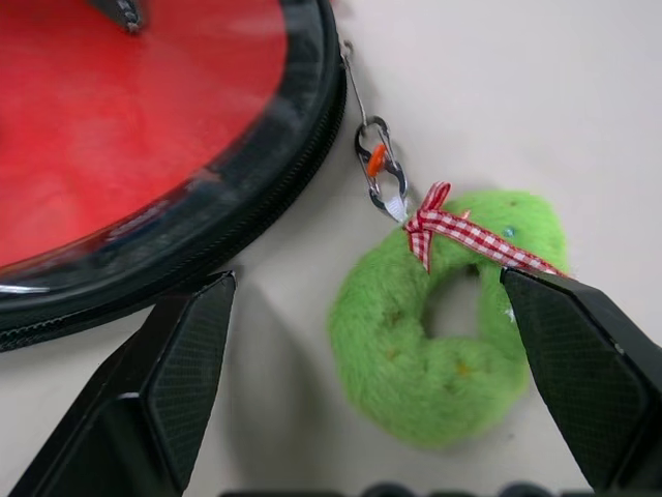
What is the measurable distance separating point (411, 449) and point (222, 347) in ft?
0.17

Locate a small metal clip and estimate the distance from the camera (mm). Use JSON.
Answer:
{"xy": [382, 172], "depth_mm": 129}

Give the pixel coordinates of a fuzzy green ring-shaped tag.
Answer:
(445, 330)

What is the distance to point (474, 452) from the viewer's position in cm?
9.9

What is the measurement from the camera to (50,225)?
0.10 metres

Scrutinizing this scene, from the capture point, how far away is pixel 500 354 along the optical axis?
97 mm

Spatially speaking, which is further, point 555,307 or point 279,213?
point 279,213

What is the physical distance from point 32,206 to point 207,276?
0.05 metres

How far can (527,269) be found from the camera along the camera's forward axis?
0.300ft

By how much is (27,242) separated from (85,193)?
0.70 inches

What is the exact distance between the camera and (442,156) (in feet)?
0.43

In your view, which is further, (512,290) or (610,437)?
(512,290)

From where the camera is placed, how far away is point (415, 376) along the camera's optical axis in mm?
92

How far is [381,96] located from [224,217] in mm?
73

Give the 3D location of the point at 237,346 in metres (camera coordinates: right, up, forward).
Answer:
(-0.022, -0.025, 0.103)

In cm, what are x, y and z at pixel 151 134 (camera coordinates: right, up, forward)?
(-5.0, 3.3, 11.6)

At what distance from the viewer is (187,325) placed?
0.235ft

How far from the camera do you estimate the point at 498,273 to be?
105 mm
